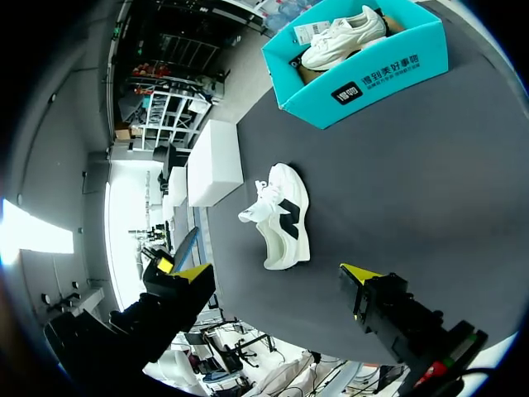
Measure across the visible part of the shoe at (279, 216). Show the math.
Physical size ≈ 24.9 cm
Edges: (260, 181), (303, 260)
Apparent size = √((303 - 260)² + (260 - 181)²) = 90 px
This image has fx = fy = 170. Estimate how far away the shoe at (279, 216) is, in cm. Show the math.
Distance from the camera = focal length × physical size / apparent size = 170 × 24.9 / 90 = 47.0 cm
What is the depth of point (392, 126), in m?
0.286
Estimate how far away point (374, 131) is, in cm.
31.7
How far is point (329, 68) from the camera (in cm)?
36.1
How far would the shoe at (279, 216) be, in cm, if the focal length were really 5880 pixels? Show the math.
Distance from the camera = focal length × physical size / apparent size = 5880 × 24.9 / 90 = 1626.8 cm
